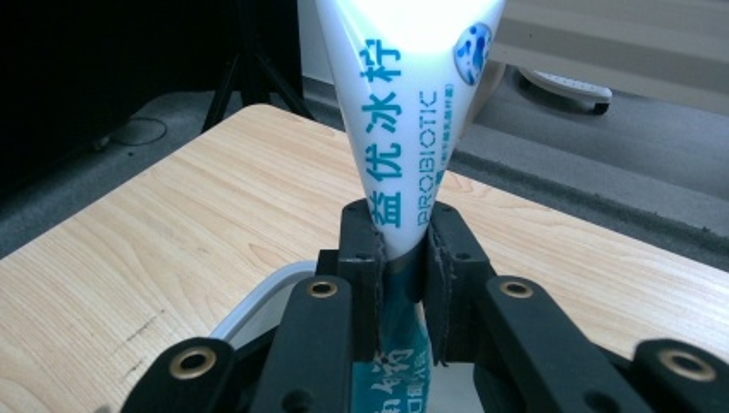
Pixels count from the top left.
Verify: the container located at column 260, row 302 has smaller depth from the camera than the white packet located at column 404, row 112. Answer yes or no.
No
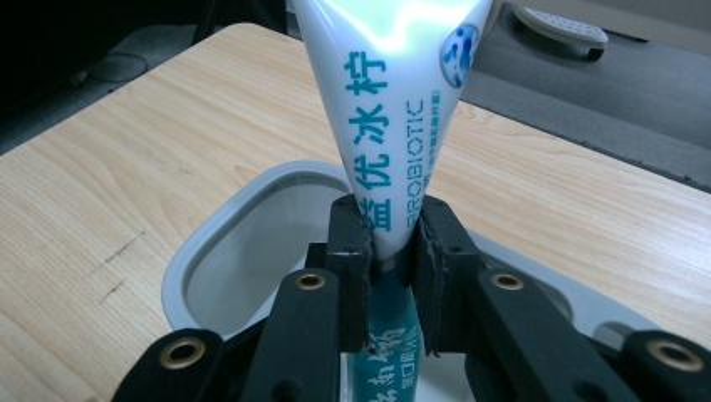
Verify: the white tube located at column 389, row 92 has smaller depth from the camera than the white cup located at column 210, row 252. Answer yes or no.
Yes
